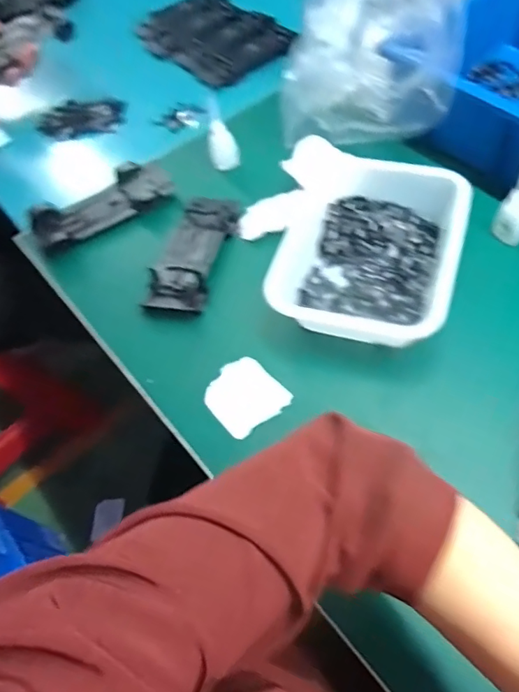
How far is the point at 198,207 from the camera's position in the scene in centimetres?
66.6

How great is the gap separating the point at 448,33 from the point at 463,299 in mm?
306

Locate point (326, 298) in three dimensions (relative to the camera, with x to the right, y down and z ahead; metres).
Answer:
(0.082, -0.054, 0.579)

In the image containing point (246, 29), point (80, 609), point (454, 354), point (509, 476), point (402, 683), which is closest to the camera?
point (80, 609)

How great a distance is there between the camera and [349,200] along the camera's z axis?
0.64 meters

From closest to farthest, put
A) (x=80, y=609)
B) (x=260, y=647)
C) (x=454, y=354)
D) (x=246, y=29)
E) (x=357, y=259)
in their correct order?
(x=80, y=609)
(x=260, y=647)
(x=454, y=354)
(x=357, y=259)
(x=246, y=29)

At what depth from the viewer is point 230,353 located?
1.917 feet

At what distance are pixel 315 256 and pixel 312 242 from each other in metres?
0.02

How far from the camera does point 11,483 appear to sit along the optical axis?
1.28 m

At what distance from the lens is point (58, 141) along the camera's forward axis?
883 mm

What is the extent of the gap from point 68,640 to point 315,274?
0.48 meters

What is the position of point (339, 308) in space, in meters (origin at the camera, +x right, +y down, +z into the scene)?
(0.096, -0.041, 0.569)

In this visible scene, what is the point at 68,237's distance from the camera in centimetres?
68.7

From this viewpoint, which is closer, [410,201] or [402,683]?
[402,683]

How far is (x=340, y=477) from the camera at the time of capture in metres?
0.27

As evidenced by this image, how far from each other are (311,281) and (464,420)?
0.787 feet

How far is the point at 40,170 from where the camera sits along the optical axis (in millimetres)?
878

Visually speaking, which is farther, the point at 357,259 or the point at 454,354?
the point at 357,259

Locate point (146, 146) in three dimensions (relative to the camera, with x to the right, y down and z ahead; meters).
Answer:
(-0.171, -0.313, 0.833)

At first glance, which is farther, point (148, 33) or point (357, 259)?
point (148, 33)

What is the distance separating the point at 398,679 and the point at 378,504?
0.21 m

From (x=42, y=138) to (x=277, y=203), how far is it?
476 mm

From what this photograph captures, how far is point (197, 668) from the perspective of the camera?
0.679ft
